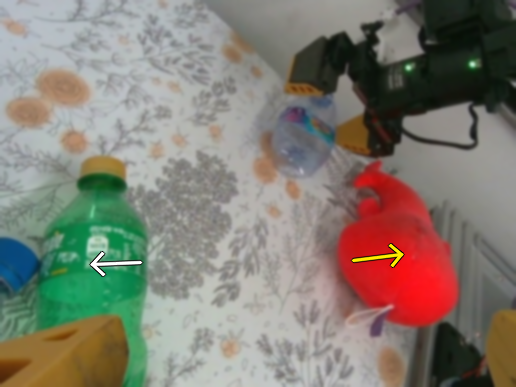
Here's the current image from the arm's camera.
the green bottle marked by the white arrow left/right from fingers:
0.119 m left.
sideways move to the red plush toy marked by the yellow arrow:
0.091 m right.
